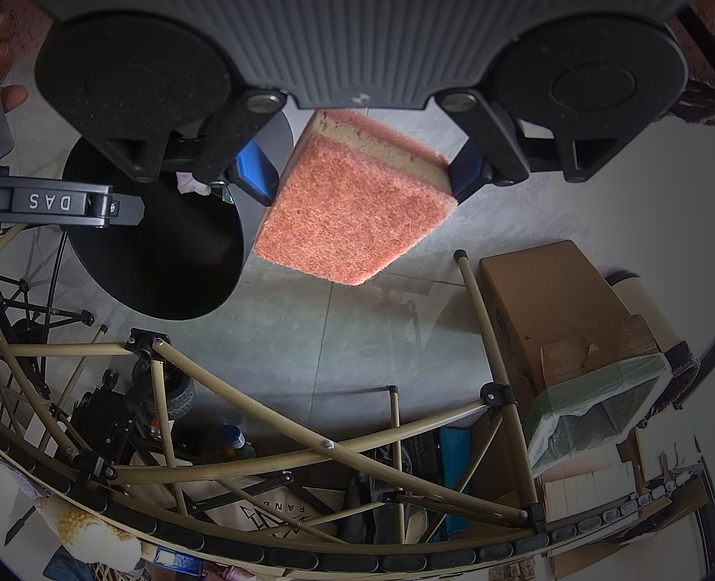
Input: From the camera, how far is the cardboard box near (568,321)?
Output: It's about 0.421 m away.
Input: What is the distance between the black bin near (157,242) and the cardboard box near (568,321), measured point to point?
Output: I'd say 0.590 m.
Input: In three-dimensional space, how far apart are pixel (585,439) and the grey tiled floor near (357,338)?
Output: Somewhere around 0.523 m.
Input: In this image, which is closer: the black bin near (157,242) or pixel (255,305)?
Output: I'd say the black bin near (157,242).
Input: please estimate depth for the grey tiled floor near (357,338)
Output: About 0.732 m.
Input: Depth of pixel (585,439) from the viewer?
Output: Maybe 0.450 m.
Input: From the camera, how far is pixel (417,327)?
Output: Roughly 0.710 m.
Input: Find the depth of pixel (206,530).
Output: Approximately 0.128 m.
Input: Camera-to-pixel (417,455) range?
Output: Looks like 0.847 m.
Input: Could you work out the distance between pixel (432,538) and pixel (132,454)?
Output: Just about 0.775 m.
